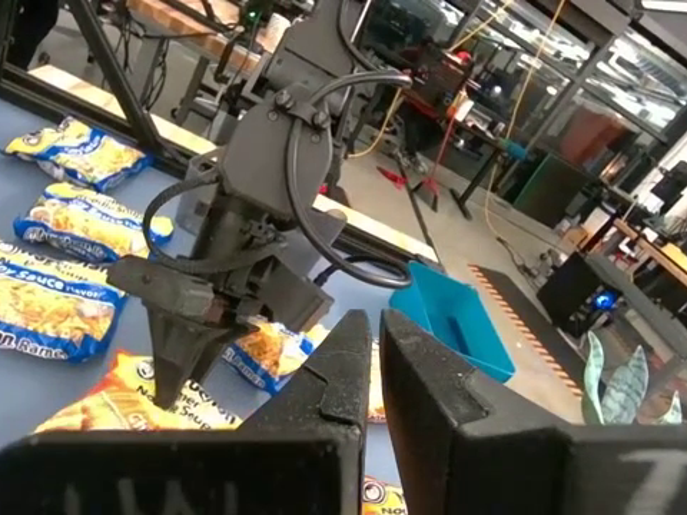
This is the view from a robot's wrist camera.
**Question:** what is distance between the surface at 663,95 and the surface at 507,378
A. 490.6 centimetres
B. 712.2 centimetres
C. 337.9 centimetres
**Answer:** A.

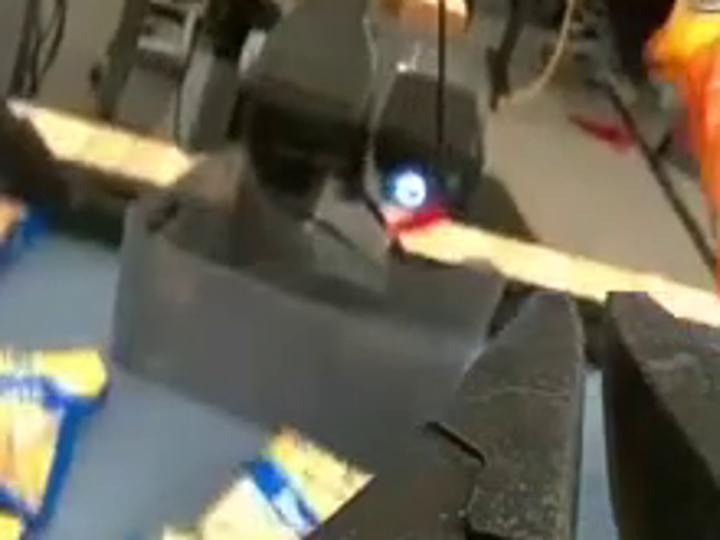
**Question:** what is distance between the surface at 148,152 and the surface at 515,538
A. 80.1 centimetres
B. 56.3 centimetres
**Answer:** A.

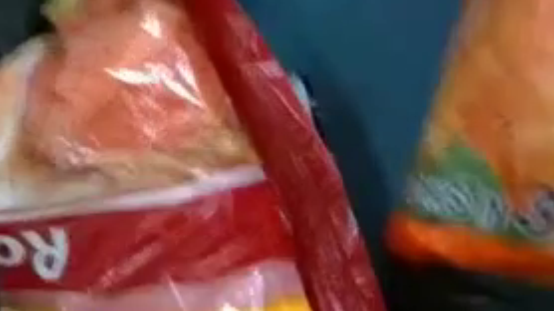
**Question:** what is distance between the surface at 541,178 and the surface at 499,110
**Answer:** 1.0 centimetres

